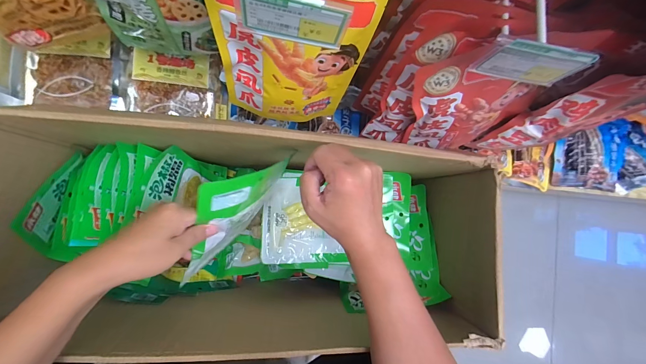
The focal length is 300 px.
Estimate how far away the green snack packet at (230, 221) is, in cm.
42.0
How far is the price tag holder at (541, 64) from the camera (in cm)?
23.9
